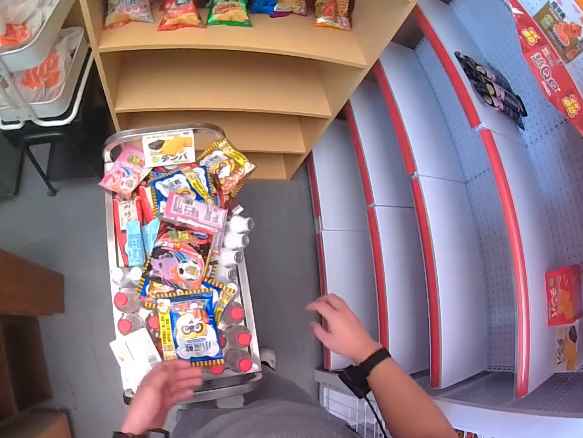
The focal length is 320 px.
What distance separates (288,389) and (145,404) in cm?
48.6

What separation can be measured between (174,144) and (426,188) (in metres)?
0.814

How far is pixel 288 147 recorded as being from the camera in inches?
59.98

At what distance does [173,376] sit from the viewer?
0.480 metres

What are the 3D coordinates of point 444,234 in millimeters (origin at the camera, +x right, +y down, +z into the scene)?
(513, 41, 987)

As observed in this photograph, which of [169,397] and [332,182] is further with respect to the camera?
[332,182]

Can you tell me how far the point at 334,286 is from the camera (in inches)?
57.56

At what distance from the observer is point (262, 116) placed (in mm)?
1377

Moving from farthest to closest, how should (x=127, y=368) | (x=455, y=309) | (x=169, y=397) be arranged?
(x=455, y=309)
(x=127, y=368)
(x=169, y=397)

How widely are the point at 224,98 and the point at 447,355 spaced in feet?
4.023

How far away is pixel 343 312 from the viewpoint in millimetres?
617

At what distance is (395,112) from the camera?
1125 millimetres

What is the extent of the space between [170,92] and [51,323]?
1221mm

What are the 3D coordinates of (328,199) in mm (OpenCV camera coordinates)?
(184, -94, 1574)

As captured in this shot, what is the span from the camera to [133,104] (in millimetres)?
1026

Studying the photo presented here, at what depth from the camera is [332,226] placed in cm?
152.7

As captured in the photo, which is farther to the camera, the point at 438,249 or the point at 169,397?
the point at 438,249

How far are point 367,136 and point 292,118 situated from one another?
0.364m

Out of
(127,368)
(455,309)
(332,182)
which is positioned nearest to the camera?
(127,368)

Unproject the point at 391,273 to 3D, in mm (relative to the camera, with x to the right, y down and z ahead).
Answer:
(388, 196, 1183)

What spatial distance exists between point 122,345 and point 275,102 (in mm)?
1069

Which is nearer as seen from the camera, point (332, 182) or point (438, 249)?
point (438, 249)

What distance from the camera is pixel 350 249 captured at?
1395mm
